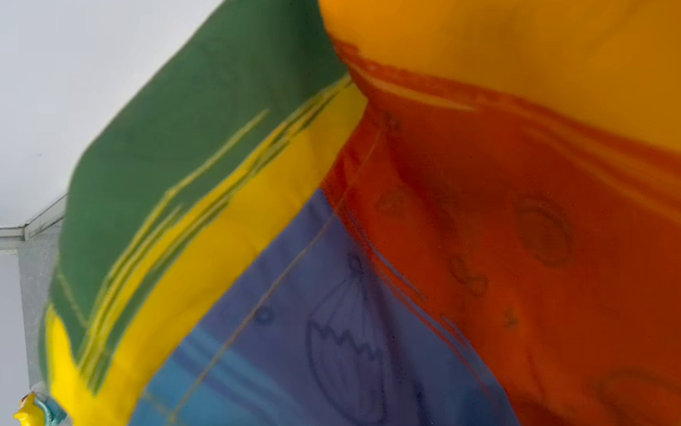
In the actual world, pixel (23, 3) is how far from pixel (2, 132) in centimetres? Digits only.
Answer:
17.7
For this photo, is pixel (23, 3) or pixel (90, 36) closer to the camera?
Answer:
pixel (23, 3)
Compared with pixel (2, 132), is pixel (46, 213) farther from the camera?
Answer:
Yes
depth from camera for pixel (8, 122)
(in centimetres) Digits only.
Answer:
28.5
Roughly how far is pixel (90, 36) from pixel (46, 213) in the actual scene in centimetres? Digits only.
Answer:
45.0
